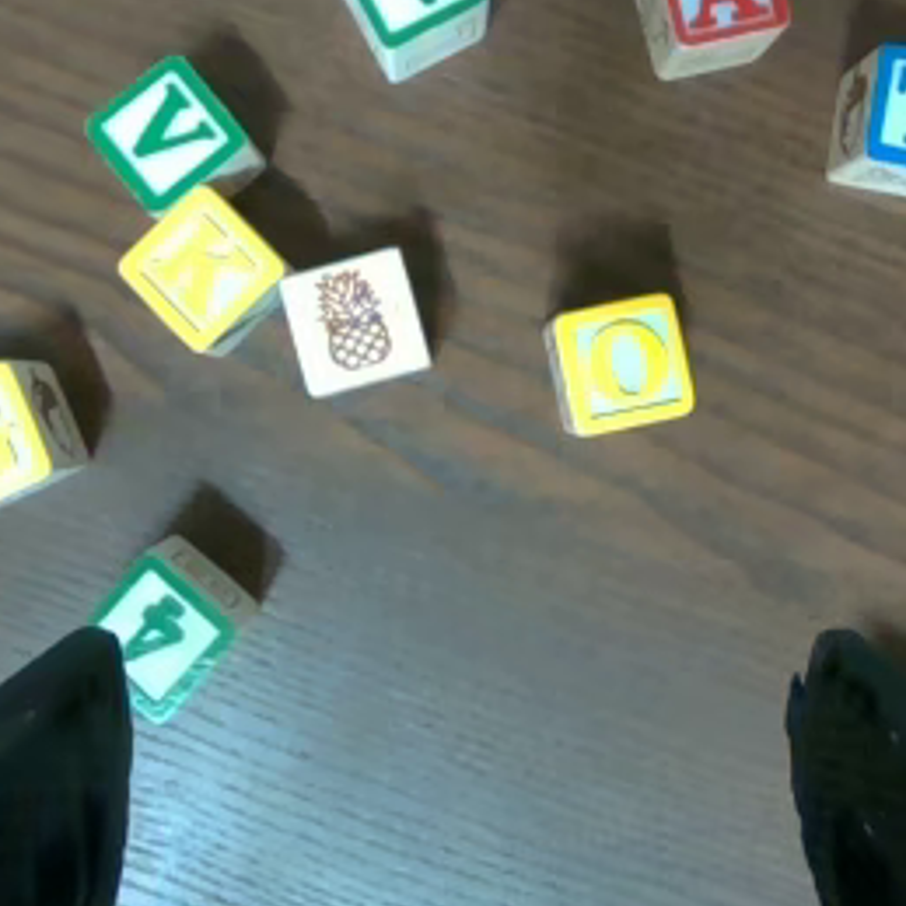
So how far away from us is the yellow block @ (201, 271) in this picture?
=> 27.5 cm
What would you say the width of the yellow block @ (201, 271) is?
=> 3.2 cm
